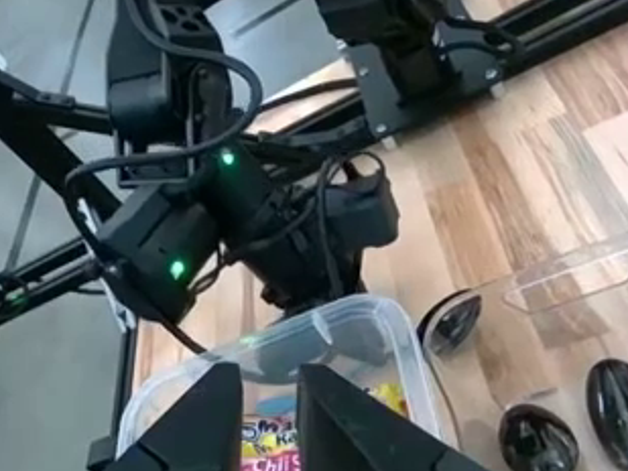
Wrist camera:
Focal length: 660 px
quick q: pixel (220, 139) farther from cam than pixel (440, 230)?
(a) Yes
(b) No
Answer:
(b) No
Using depth, how far is pixel (314, 423) from pixel (322, 384)?
Answer:
0.7 centimeters
Estimate the camera's range to pixel (541, 167).
(a) 57.6 centimeters
(b) 127.9 centimeters
(c) 85.8 centimeters
(d) 190.5 centimeters
Answer:
(a) 57.6 centimeters
What's the distance to pixel (480, 291) from the camera position?
(a) 24.2 centimeters
(b) 52.1 centimeters
Answer:
(b) 52.1 centimeters
